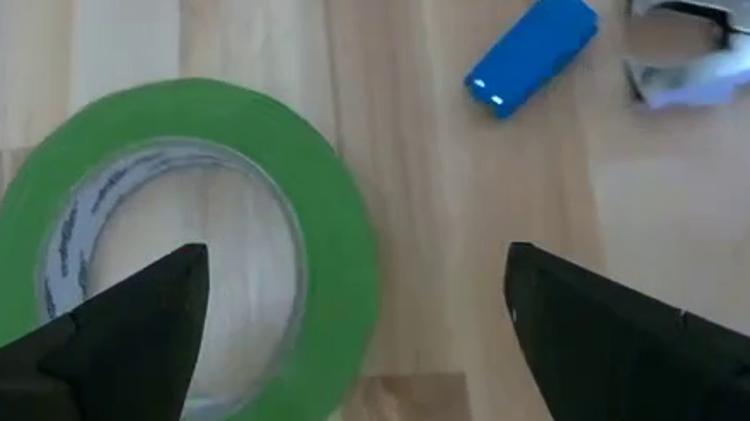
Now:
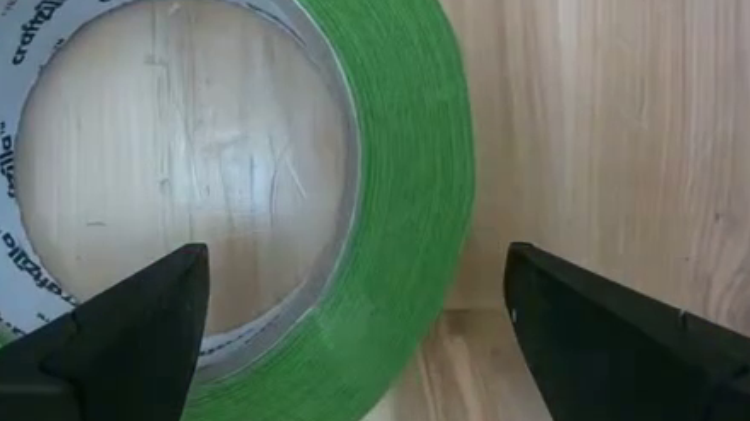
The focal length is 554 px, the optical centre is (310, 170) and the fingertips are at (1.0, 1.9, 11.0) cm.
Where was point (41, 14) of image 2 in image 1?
[111, 181]
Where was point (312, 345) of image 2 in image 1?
[279, 391]
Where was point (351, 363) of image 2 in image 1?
[306, 402]
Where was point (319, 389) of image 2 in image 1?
out of view
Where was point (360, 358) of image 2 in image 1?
[311, 398]
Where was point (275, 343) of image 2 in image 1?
[253, 391]
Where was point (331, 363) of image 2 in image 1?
[292, 402]
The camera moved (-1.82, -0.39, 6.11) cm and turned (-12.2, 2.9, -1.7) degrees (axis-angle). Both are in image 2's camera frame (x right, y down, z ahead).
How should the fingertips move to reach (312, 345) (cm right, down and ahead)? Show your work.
Match in image 1: (279, 391)
Lens distortion: small
Without the rotation = (279, 391) rotated by (12.2, -2.9, 1.7) degrees = (249, 262)
Shift in y = 262 - 345 = -83 px
Pixels from centre = 262 - 170 = 92 px
Depth = (focal length · move down - pixels from centre · move ahead) / shift = (554 · (-0.39) - 92 · 6.11) / (-83) = (-216.06 - 562.12) / (-83) = -778.18 / (-83) = 9.4 cm
Right of the camera = (x - centre x) · depth / focal length = (312 - 310) · 9.4 / 554 = 0.0 cm
Down from the camera = (y - centre y) · depth / focal length = (345 - 170) · 9.4 / 554 = 3.0 cm
Offset = (right, down, depth) - fingertips = (0.0, 3.0, 9.4) - (1.0, 1.9, 11.0) = (-1.0, 1.1, -1.6) cm
If I closed now, would that point be between the fingertips? yes
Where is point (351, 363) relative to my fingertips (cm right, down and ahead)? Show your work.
Match in image 1: (306, 402)
Lens distortion: small
Without the rotation = (306, 402) rotated by (12.2, -2.9, 1.7) degrees = (274, 273)
Shift in y = 273 - 363 = -90 px
Pixels from centre = 273 - 170 = 103 px
Depth = (focal length · move down - pixels from centre · move ahead) / shift = (554 · (-0.39) - 103 · 6.11) / (-90) = (-216.06 - 629.33) / (-90) = -845.39 / (-90) = 9.4 cm
Right of the camera = (x - centre x) · depth / focal length = (351 - 310) · 9.4 / 554 = 0.7 cm
Down from the camera = (y - centre y) · depth / focal length = (363 - 170) · 9.4 / 554 = 3.3 cm
Offset = (right, down, depth) - fingertips = (0.7, 3.3, 9.4) - (1.0, 1.9, 11.0) = (-0.3, 1.4, -1.6) cm
If I closed now, would that point be between the fingertips? yes
